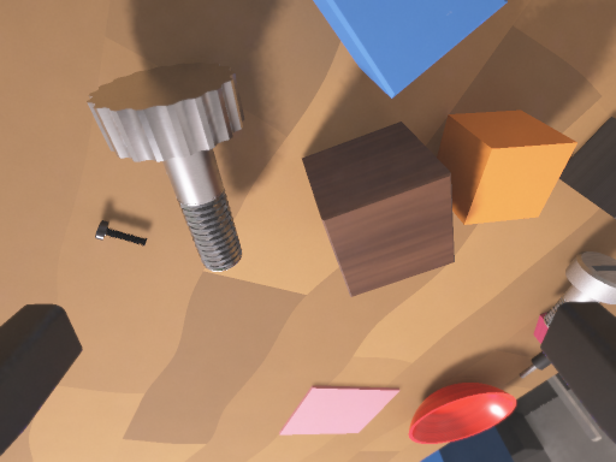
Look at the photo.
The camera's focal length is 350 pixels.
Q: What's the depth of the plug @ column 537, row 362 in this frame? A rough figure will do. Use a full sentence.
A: From where the picture was taken, the plug @ column 537, row 362 is about 28 centimeters away.
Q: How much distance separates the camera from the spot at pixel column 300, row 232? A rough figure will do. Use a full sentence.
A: Seen from the camera, the spot at pixel column 300, row 232 lies at a depth of 16 centimeters.
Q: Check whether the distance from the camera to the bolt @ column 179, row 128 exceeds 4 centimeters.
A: yes
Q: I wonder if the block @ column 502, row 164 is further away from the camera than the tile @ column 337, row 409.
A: no
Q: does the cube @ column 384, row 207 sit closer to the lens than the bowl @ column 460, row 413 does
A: yes
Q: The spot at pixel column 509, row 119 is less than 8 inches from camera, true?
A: yes
